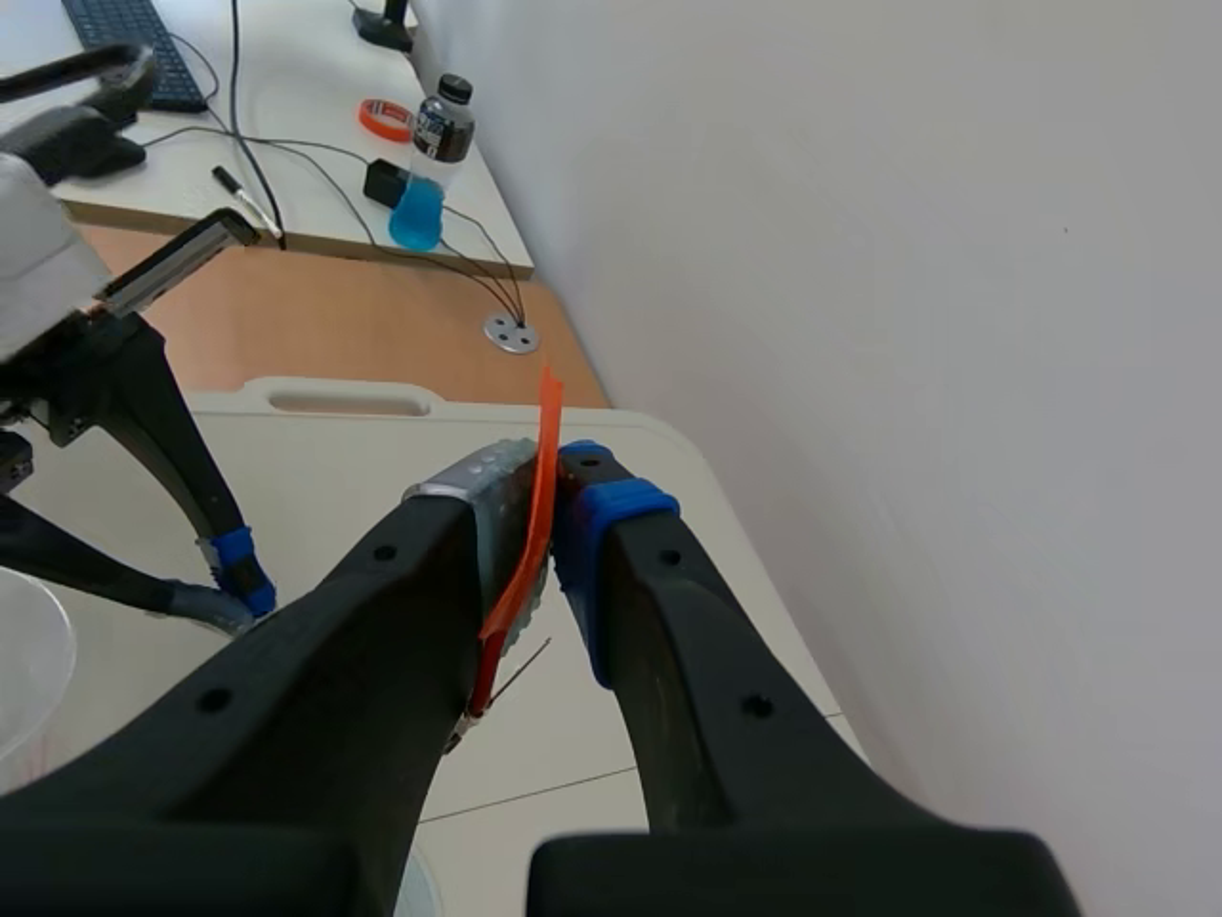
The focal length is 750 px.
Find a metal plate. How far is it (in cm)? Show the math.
Position in the image: (516, 339)
Opposite edges: (483, 324), (536, 346)
Size in pixels = √((536 - 483)² + (346 - 324)²) = 57 px
Real size ≈ 7.3 cm
Depth = focal length × real size / size in pixels = 750 × 7.3 / 57 = 96.1 cm
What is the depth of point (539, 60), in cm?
108.5
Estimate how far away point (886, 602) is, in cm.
62.9
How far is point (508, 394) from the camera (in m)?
0.889
